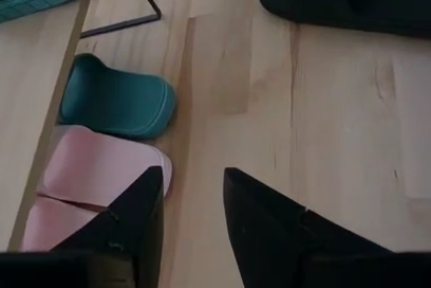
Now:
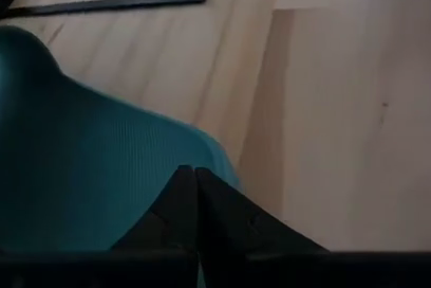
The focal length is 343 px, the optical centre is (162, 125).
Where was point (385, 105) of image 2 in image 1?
[223, 53]
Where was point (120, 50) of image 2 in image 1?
[127, 49]
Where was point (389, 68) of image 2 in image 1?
[226, 38]
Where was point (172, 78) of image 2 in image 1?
[151, 58]
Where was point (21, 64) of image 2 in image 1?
[89, 66]
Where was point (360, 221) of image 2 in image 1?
[213, 93]
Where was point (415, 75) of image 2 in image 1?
[234, 39]
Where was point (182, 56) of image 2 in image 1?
[153, 47]
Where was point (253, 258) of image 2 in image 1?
on the gripper
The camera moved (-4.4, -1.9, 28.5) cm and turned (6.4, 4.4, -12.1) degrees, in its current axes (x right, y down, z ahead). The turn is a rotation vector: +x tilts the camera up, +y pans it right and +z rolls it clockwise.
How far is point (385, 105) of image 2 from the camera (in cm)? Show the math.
Match in image 1: (223, 53)
Lens distortion: small
Corrected for the turn = (223, 53) rotated by (-6.4, -4.4, 12.1) degrees = (205, 104)
Shift in x = 205 - 385 = -180 px
Pixels from centre = 205 - 162 = 43 px
Depth = (focal length × move right - pixels from centre × move ahead) / shift = (343 × (-4.4) - 43 × 28.5) / (-180) = (-1509.2 - 1225.5) / (-180) = -2734.7 / (-180) = 15.2 cm
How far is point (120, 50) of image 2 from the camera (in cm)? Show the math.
Match in image 1: (127, 49)
Lens distortion: small
Corrected for the turn = (127, 49) rotated by (-6.4, -4.4, 12.1) degrees = (114, 79)
Shift in y = 79 - 50 = 29 px
Pixels from centre = 79 - 125 = -46 px
Depth = (focal length × move down - pixels from centre × move ahead) / shift = (343 × (-1.9) - (-46) × 28.5) / 29 = (-651.7 - (-1311)) / 29 = 659.3 / 29 = 22.7 cm
